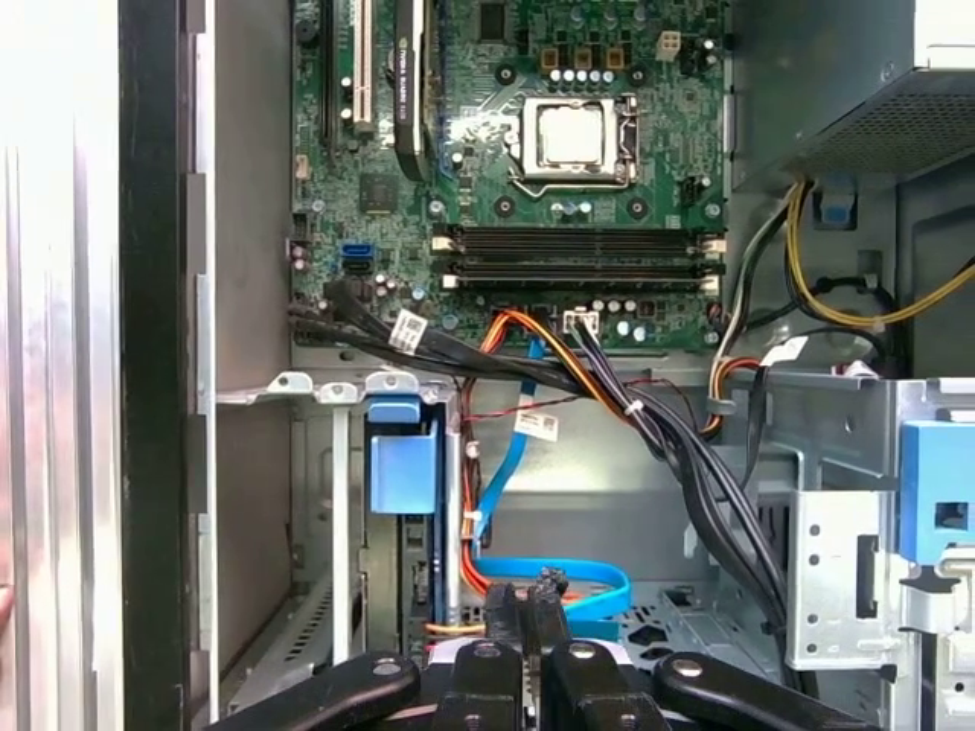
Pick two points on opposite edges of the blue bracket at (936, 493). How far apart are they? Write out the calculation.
Actual size: about 4.5 cm
Endpoints: (936, 422), (936, 562)
Size in pixels = 562 - 422 = 140 px
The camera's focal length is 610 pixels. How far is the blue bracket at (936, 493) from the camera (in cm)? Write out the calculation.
Depth = focal length * actual size / size in pixels = 610 * 4.5 / 140 = 19.6 cm
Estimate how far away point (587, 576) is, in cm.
23.8
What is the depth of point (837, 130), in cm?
25.7
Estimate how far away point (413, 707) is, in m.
0.10
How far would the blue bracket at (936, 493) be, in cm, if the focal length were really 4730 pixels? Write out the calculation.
Depth = focal length * actual size / size in pixels = 4730 * 4.5 / 140 = 152.0 cm
